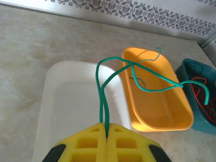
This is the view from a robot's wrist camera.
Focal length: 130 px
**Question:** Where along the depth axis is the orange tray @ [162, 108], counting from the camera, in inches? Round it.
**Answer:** Approximately 15 inches.

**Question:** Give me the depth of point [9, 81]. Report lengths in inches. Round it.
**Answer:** Approximately 12 inches.

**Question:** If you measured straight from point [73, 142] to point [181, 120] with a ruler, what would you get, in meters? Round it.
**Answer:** Approximately 0.35 meters.

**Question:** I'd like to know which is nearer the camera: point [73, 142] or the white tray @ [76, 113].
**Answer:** Point [73, 142].

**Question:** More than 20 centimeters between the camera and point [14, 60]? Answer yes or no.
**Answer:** Yes.

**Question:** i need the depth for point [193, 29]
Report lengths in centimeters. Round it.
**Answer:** Approximately 66 centimeters.

